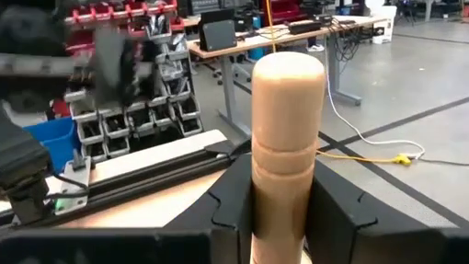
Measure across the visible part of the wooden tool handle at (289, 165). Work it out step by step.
True size ≈ 1.7 cm
Edges: (251, 165), (313, 165)
Size in pixels = 313 - 251 = 62 px
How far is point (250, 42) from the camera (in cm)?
228.1
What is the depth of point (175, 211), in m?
0.51
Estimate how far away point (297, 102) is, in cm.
6.9
